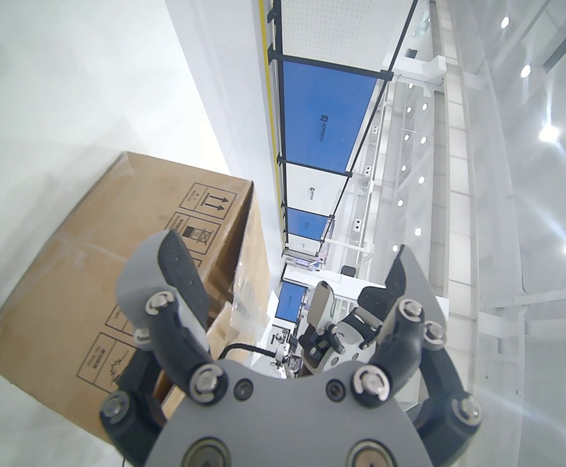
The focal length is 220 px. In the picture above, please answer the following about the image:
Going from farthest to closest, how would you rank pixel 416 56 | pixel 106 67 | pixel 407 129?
pixel 407 129, pixel 416 56, pixel 106 67

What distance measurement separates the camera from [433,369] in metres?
0.07

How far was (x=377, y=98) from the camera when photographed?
213.9cm

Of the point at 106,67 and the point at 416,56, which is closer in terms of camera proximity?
the point at 106,67

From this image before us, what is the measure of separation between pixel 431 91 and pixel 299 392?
7.62 metres

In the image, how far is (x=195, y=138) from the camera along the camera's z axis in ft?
1.22

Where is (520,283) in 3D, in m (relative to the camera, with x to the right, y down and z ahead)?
(4.181, 0.885, 3.421)

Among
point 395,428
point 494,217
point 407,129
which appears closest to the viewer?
point 395,428

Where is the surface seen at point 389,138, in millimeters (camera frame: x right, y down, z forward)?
(3326, -2984, 6669)

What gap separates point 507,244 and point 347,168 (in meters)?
3.61

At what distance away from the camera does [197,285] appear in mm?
105

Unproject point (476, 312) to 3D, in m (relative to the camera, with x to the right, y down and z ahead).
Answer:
(3.912, 1.602, 4.090)

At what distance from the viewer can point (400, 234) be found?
6.07m

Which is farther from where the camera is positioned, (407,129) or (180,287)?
(407,129)

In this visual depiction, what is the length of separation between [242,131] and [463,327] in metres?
5.28

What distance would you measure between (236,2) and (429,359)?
6.674 ft

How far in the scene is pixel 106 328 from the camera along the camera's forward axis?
16.4 cm

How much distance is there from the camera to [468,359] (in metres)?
3.88

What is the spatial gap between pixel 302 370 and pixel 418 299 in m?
0.22

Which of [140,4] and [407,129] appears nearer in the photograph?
[140,4]

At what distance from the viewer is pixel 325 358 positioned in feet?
0.77

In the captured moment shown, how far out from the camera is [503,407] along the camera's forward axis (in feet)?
10.32

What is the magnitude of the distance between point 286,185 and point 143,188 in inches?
147.20
